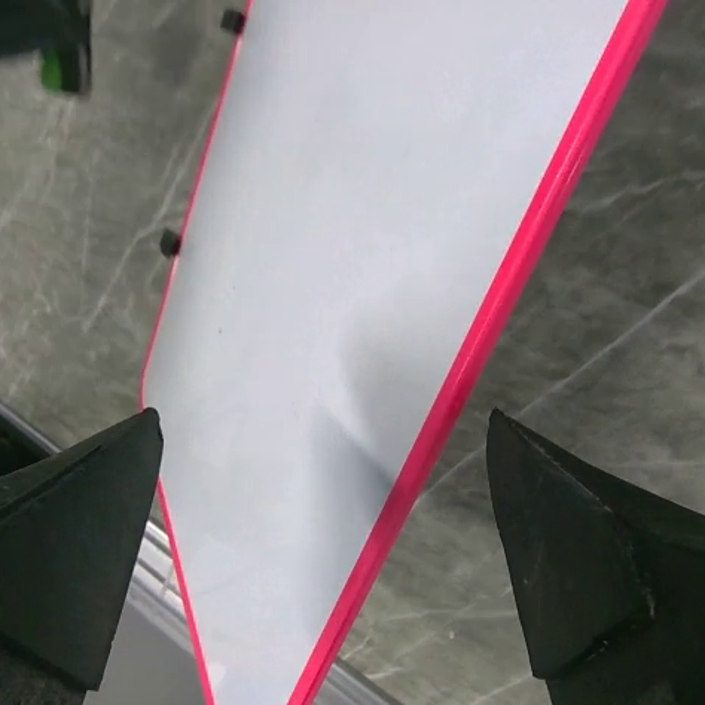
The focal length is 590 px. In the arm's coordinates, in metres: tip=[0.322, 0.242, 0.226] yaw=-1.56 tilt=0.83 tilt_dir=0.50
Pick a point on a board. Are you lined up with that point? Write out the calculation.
Board: at (400, 147)
Going straight down, the gripper lands at: (369, 401)
Error right in the image ≈ 0.000 m
Error up in the image ≈ 0.076 m
Image right, in the arm's axes = (cos(yaw), sin(yaw)) = (cos(-1.56), sin(-1.56)) = (0.011, -1.000)
Image up, in the arm's axes = (-sin(yaw), cos(yaw)) = (1.000, 0.011)
Move = error right × image right + error up × image up = 0.000 × (0.011, -1.000) + 0.076 × (1.000, 0.011) = (0.076, 0.001) m
Target = tip + move = (0.322, 0.242) + (0.076, 0.001) = (0.398, 0.243) m
Distance to move = √(0.076² + 0.001²) = 0.076 m
Lined up (within 0.02 m)? 0.076 ≥ 0.02, so no
